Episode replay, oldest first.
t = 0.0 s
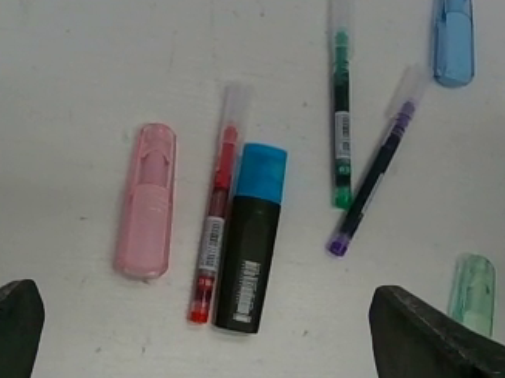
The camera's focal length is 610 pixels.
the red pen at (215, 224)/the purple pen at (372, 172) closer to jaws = red pen
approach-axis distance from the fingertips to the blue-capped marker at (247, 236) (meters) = 0.122
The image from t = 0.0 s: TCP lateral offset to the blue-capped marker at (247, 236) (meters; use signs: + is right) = 0.017
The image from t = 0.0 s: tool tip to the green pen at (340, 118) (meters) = 0.245
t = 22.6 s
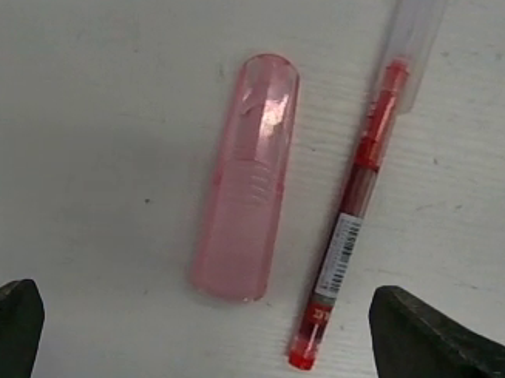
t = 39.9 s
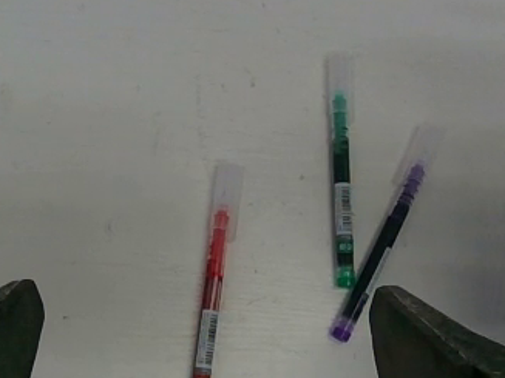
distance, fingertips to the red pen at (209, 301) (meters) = 0.169
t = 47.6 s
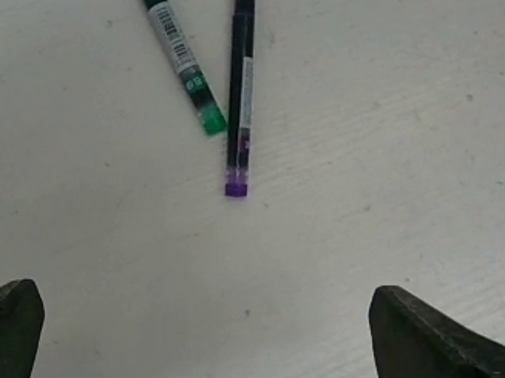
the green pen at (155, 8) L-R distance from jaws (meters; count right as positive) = -0.025
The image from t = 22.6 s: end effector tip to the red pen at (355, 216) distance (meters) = 0.082
